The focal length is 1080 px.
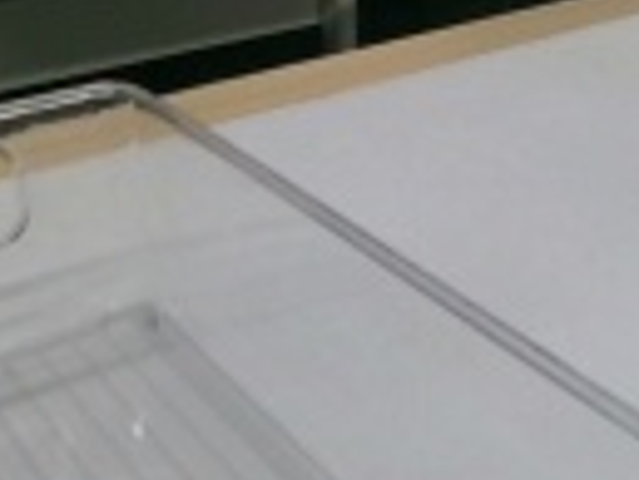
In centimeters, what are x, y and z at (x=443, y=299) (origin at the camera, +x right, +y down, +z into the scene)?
(2.5, 1.2, 21.2)

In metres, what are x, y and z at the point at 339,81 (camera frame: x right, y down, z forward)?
(0.012, -0.089, 0.606)

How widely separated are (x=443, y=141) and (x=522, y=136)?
0.037m

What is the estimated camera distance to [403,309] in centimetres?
22.7

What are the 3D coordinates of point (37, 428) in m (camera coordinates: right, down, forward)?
(-0.079, 0.053, 0.305)

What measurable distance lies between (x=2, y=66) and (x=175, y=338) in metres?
1.573

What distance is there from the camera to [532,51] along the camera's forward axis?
0.578 m

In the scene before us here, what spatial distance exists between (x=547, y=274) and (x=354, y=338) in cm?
13.8

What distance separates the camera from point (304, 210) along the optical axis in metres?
0.248

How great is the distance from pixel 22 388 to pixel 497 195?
20.2cm

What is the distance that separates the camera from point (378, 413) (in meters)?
0.267

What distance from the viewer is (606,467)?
0.609 feet

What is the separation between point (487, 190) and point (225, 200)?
0.568 feet

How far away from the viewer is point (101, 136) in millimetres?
325

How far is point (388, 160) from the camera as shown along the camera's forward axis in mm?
462

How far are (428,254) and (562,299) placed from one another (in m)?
0.054

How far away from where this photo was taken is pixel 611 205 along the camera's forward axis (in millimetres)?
419

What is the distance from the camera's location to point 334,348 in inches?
10.75
